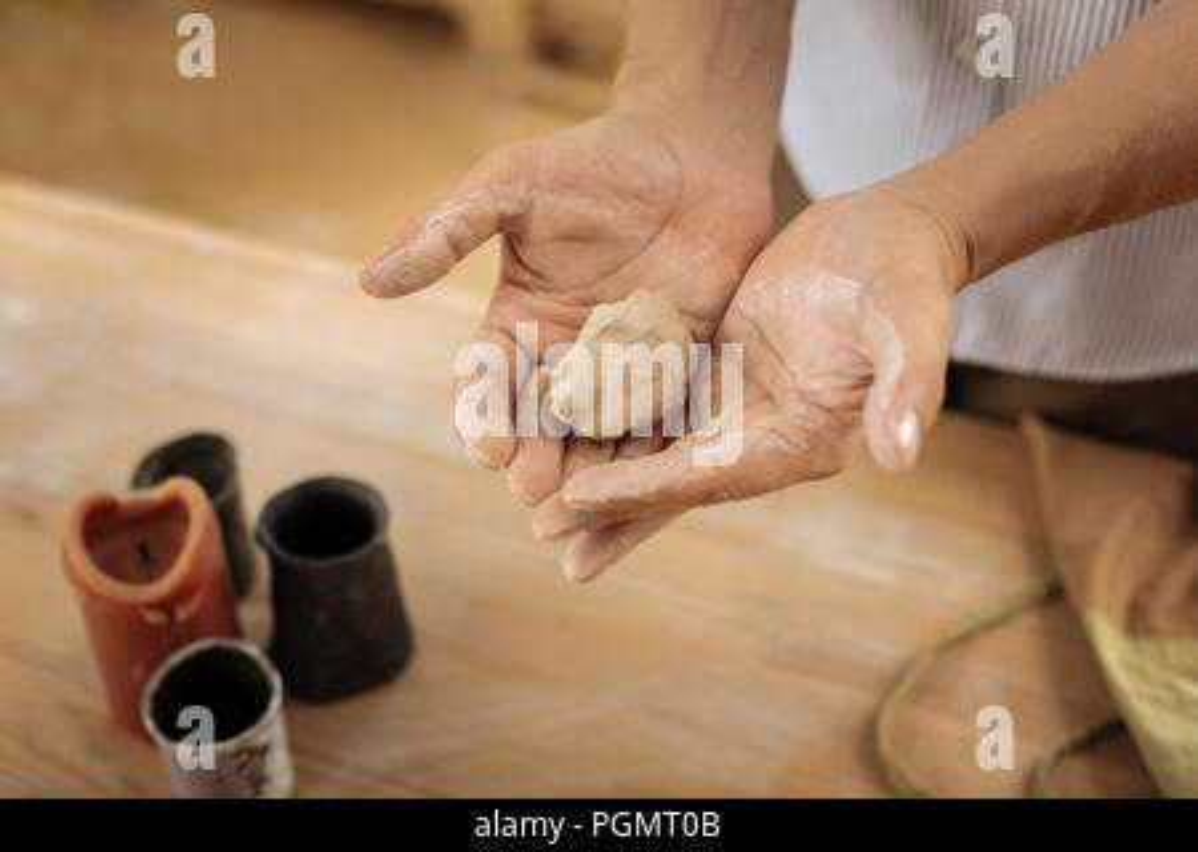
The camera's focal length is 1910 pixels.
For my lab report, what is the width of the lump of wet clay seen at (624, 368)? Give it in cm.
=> 4.6 cm
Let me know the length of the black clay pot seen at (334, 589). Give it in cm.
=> 9.0 cm
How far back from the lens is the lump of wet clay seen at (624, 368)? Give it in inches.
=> 28.9 in
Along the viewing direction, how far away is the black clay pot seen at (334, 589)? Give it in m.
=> 0.767 m
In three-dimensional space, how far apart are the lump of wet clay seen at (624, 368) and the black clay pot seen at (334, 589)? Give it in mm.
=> 149 mm
